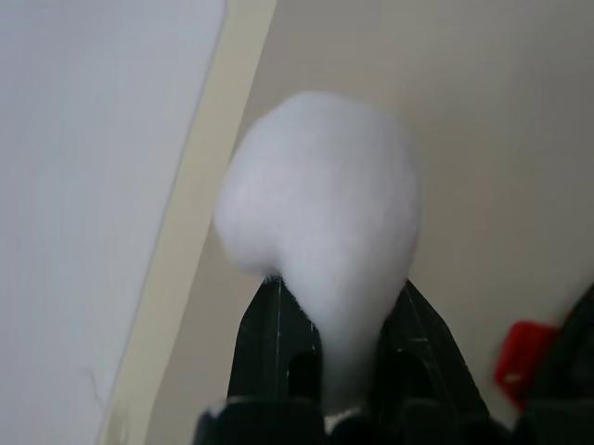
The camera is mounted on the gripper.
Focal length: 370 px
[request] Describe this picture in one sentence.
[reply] A soft white object is between the dark jaws of a gripper, above a plain beige surface with a paler area on the left and something red at the lower right.
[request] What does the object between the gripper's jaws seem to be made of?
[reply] It seems to be made of soft, fluffy fabric or stuffing.
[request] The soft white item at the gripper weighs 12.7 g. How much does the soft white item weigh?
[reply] The soft white item weighs 12.7 g.
[request] Could you work out the distance between the point seen at (320, 236) and the spot at pixel (402, 384)? Round it.
[reply] I get 1 inch.
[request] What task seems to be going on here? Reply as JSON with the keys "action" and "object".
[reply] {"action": "holding or picking up", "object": "soft white item"}
[request] Which one is closer to the lens, the spot at pixel (540, 334) or the point seen at (320, 236), in this image?
[reply] The point seen at (320, 236) is the nearer one.
